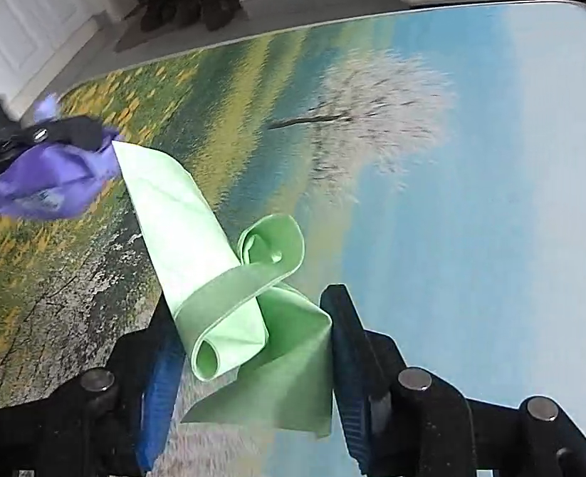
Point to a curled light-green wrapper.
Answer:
(241, 304)

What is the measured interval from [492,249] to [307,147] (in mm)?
130

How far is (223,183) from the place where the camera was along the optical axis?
0.899ft

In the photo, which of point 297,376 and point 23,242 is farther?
point 23,242

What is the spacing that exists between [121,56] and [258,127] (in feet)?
5.576

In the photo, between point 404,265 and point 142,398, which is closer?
point 142,398

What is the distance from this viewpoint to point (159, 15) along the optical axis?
167.8 centimetres

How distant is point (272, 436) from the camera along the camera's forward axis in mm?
174

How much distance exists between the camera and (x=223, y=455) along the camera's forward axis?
6.88 inches

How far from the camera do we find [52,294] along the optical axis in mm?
269

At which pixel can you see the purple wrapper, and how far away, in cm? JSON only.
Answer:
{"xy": [48, 182], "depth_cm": 14.2}

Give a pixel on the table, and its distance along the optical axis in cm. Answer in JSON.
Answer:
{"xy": [511, 190], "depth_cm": 20.1}

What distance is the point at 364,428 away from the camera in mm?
75

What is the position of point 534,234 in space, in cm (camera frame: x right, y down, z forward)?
(11.4, 0.1, 18.4)

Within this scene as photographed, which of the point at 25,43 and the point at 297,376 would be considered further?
the point at 25,43

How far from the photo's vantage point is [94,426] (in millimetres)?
67

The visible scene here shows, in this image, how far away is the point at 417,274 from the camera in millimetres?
196

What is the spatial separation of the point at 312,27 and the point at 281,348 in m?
0.320

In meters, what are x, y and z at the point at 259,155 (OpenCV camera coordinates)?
(-0.021, -0.053, 0.278)

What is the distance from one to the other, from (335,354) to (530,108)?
0.671 feet
